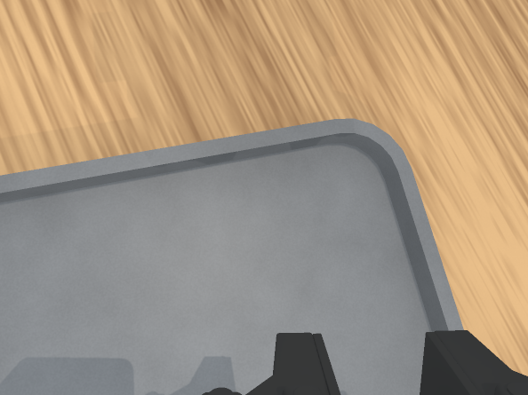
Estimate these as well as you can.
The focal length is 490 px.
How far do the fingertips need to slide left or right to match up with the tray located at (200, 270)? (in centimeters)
4.5cm to the left, approximately.

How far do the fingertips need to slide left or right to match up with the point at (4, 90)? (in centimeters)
12.5cm to the left, approximately.

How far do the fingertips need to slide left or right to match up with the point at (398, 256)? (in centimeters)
3.8cm to the right, approximately.

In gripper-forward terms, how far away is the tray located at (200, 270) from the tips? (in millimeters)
About 78mm along the axis.

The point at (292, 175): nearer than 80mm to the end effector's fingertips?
no

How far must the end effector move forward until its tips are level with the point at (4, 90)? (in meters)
That'd be 0.107m.

